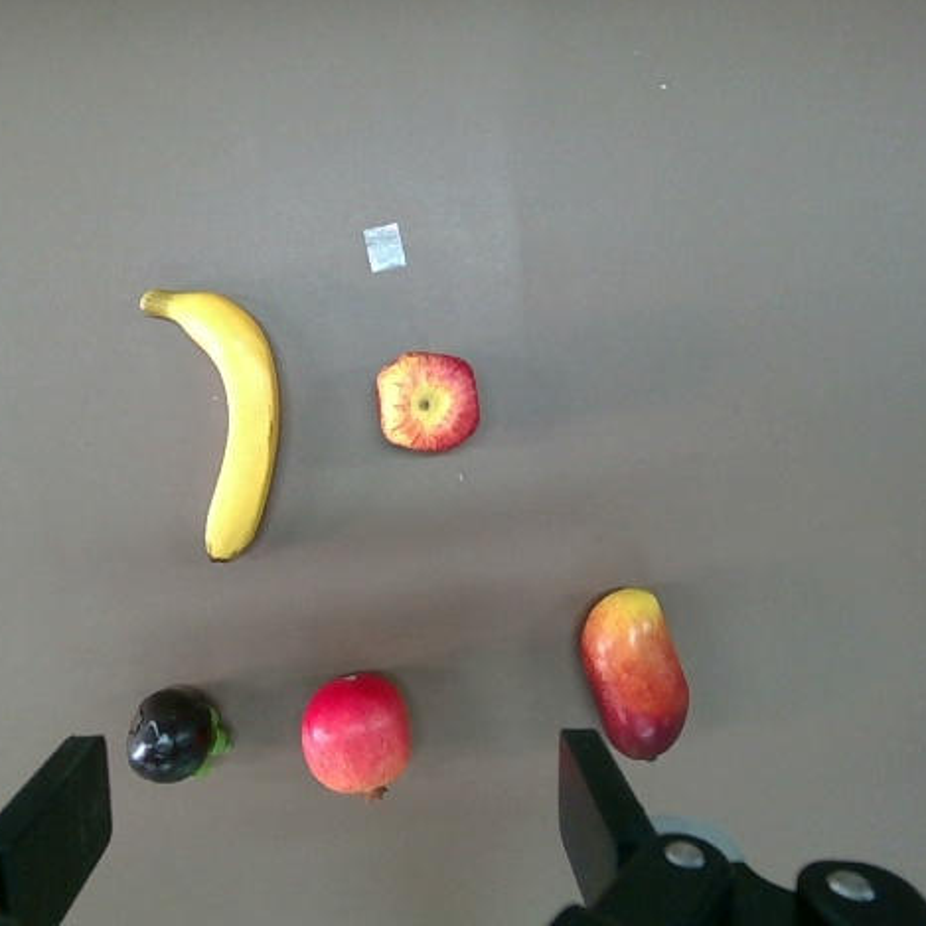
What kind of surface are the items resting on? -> They are resting on a plain, flat grey surface.
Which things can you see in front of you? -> I can see a banana, an apple, a pomegranate, a mango, a small dark eggplant and a small silvery square, along with my gripper.
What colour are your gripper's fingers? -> Black
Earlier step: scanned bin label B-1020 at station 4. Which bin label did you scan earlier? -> B-1020
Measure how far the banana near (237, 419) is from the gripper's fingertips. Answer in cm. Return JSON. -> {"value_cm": 36.6}
